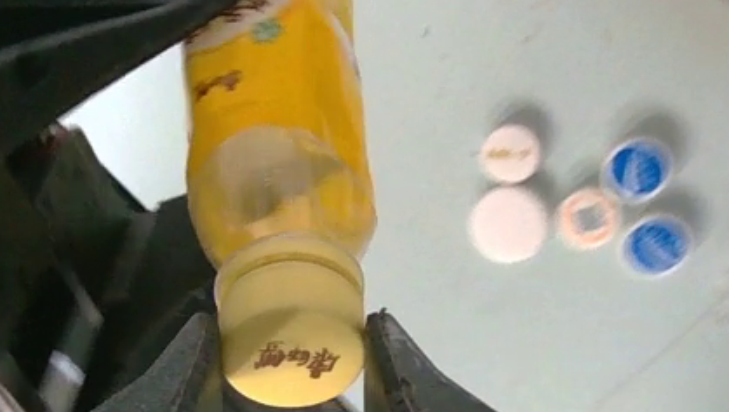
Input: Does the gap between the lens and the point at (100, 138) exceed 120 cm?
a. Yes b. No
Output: b. No
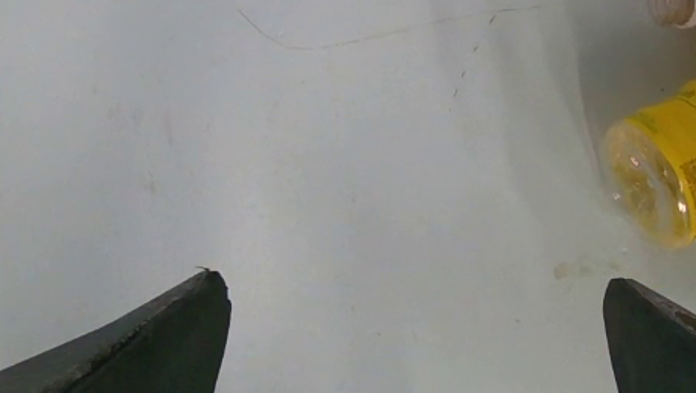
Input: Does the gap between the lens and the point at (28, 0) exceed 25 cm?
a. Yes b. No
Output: a. Yes
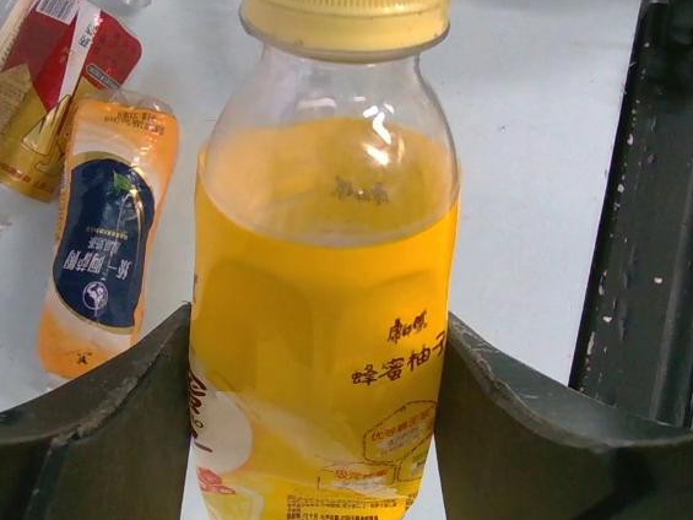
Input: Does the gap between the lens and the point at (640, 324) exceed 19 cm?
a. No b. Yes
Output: b. Yes
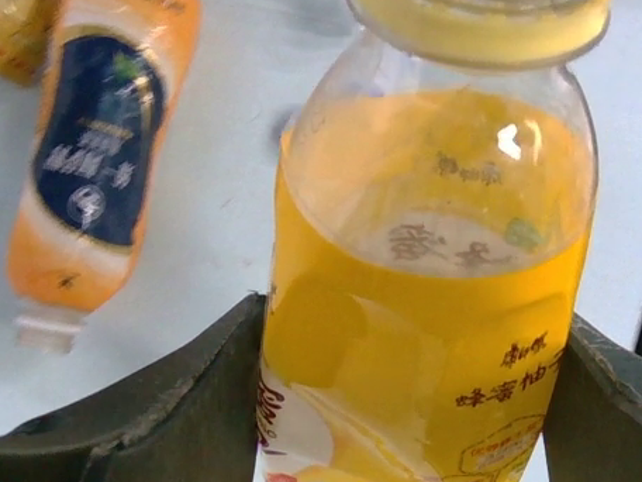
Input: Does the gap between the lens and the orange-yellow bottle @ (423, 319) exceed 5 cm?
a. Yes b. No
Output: a. Yes
